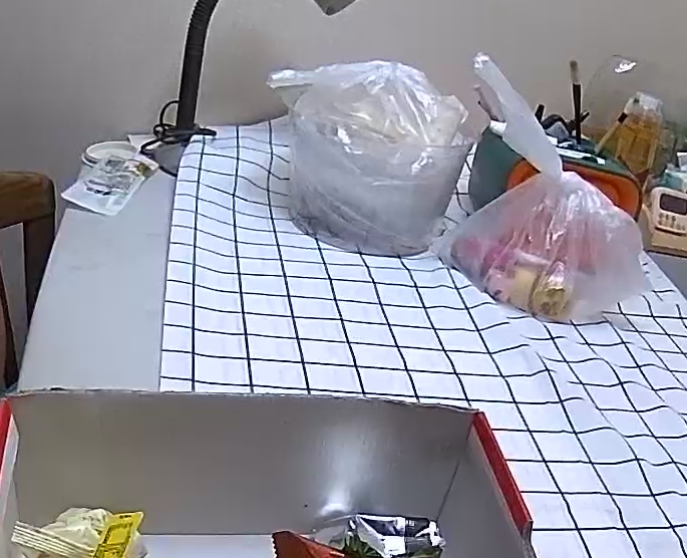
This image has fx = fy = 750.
Is point x=498, y=56 at less than 200 centimeters from the camera?
A) Yes B) No
Answer: A
What's the 3D distance point x=659, y=294 to point x=642, y=297?
A) 3.7 centimeters B) 1.7 centimeters
Answer: A
Estimate depth: point x=659, y=294.
A) 93.7 centimeters B) 148.4 centimeters
Answer: A
Need the farther of point x=235, y=286 and point x=189, y=159 from the camera.
A) point x=189, y=159 B) point x=235, y=286
Answer: A
So how far away from us is point x=91, y=233 in this picture?
A) 78.8 centimeters B) 42.5 centimeters
Answer: A
I'm checking: point x=642, y=297 further than 50 centimeters from the camera?
A) No B) Yes
Answer: B
